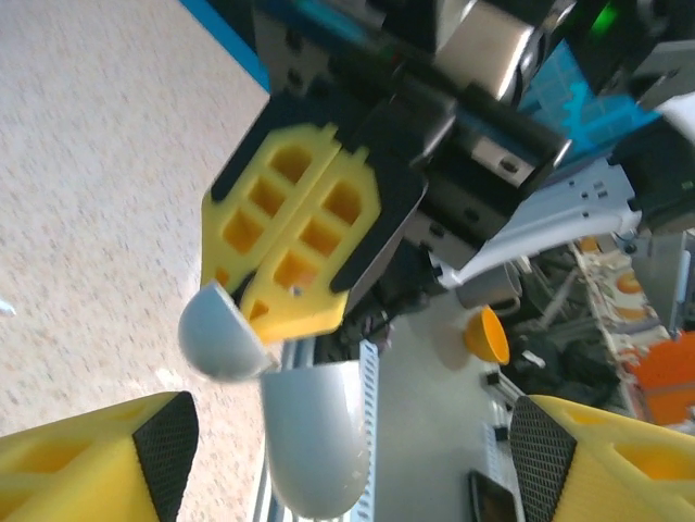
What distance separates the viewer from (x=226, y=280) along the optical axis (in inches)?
4.64

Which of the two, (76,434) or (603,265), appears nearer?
(76,434)

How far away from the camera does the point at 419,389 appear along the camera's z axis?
0.635m

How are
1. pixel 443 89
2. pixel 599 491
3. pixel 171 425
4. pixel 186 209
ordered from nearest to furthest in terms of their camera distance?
pixel 599 491
pixel 171 425
pixel 443 89
pixel 186 209

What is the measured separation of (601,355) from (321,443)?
3.320 m

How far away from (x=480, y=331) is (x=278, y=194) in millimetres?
743

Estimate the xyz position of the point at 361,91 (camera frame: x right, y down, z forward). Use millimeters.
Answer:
(4, -49, 123)

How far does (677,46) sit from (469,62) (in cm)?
10.7

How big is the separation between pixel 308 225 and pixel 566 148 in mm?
76

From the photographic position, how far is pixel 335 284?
0.113 meters

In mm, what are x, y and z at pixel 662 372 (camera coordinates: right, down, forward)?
(2419, 858, 3206)

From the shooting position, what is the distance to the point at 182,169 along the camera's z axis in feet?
1.392

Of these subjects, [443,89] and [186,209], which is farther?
[186,209]

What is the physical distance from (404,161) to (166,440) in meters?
0.086

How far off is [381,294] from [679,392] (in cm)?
380.2

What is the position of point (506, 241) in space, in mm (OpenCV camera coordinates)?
(158, -18, 419)

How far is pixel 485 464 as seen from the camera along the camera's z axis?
0.720 meters

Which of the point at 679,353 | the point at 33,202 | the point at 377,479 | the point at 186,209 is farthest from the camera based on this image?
the point at 679,353

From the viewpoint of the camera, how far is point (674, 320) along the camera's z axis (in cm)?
66.9

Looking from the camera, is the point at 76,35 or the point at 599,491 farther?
the point at 76,35

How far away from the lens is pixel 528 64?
0.147 metres

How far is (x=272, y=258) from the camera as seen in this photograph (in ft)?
0.379

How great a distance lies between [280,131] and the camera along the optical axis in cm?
11.8
